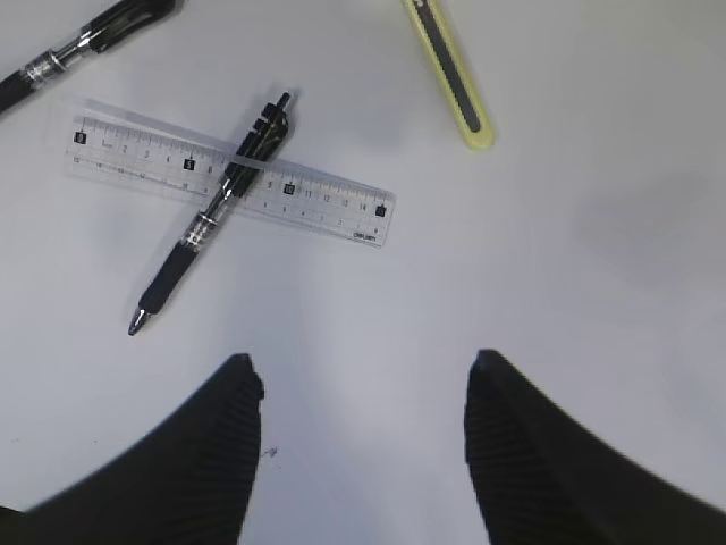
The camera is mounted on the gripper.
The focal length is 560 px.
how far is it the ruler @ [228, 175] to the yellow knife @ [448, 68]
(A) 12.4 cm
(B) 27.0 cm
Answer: A
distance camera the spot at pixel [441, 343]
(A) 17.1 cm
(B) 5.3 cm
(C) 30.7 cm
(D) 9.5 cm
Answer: C
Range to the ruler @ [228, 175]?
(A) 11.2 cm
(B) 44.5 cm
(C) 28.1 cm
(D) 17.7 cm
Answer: C
